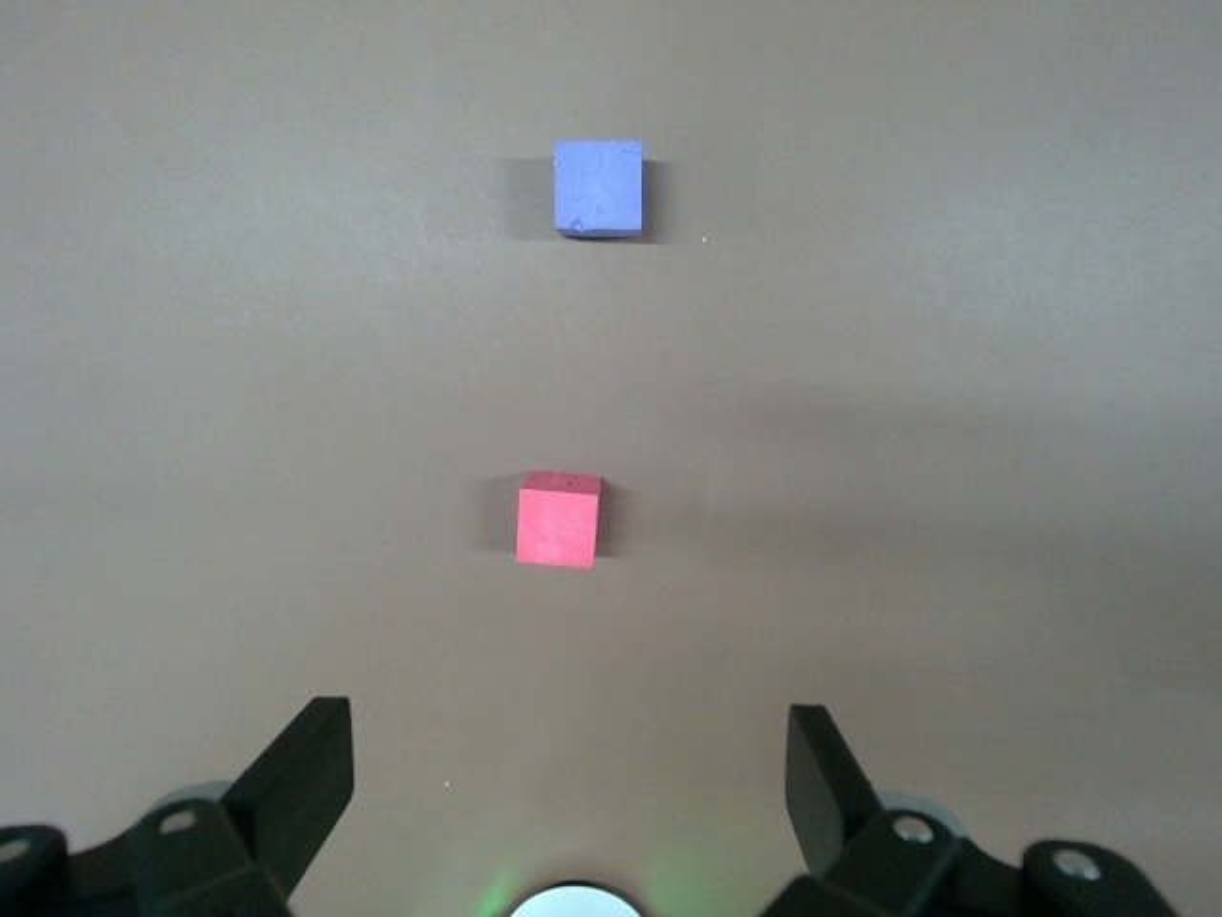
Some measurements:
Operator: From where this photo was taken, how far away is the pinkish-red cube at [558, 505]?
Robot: 0.563 metres.
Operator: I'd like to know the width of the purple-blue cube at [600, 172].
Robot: 0.060 metres.
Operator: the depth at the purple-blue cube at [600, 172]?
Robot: 0.511 metres.
